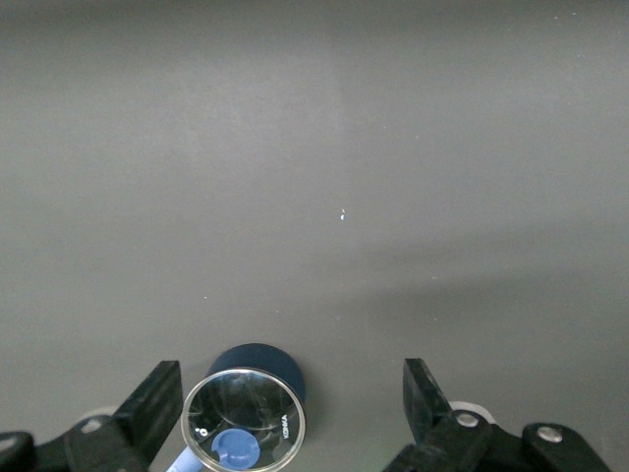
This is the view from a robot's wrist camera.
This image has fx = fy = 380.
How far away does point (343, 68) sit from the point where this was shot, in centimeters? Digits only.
50.4

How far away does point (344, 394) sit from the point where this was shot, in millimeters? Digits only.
600

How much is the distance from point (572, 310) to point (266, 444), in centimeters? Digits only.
48.6

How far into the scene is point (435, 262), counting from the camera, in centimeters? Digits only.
55.5

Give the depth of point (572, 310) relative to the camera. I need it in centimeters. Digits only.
56.5

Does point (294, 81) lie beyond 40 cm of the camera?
yep

